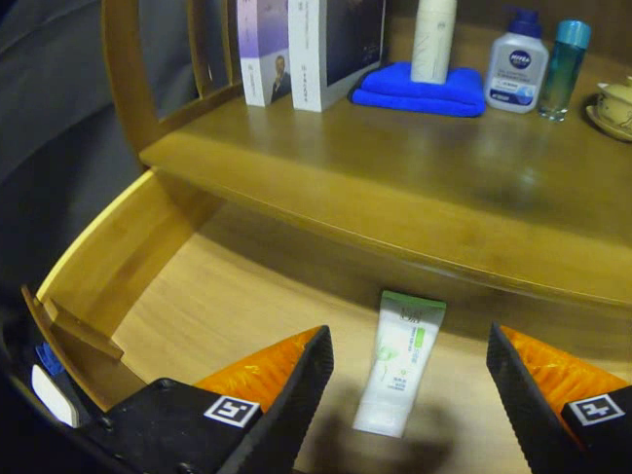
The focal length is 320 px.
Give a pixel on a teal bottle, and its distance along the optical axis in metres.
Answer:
[564, 70], 0.207 metres

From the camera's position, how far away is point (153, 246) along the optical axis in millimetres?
301

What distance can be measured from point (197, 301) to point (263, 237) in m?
0.103

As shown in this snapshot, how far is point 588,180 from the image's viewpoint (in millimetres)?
174

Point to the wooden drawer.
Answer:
(107, 273)

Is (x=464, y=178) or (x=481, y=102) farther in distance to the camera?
(x=481, y=102)

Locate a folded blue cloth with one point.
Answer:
(420, 91)

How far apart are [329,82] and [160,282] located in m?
0.289

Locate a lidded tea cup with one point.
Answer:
[625, 109]

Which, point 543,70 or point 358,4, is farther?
point 358,4

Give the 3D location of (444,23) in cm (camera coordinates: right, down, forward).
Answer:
(11.3, -25.2, 23.7)

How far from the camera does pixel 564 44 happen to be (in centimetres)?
18.5

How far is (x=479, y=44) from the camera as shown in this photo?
0.299 metres

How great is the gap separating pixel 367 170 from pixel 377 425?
7.85 inches

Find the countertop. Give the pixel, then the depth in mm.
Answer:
[466,203], 175 mm

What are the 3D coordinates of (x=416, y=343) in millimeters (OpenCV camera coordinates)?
(68, 92, 216)

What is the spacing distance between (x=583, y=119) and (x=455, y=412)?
391 millimetres

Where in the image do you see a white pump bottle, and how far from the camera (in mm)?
[435,23], 240 mm

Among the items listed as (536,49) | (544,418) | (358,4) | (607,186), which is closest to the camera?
(544,418)

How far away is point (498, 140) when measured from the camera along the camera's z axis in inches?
8.95

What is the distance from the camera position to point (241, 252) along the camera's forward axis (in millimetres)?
324

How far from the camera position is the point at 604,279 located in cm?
11.5

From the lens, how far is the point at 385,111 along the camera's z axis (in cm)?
28.3
